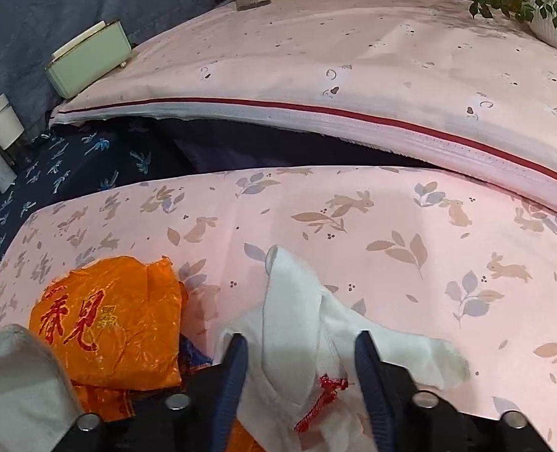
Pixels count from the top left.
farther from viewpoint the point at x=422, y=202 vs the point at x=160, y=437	point at x=422, y=202
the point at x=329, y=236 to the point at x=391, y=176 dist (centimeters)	6.7
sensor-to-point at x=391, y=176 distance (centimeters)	20.6
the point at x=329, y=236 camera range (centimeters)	18.3
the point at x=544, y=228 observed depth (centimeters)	15.0
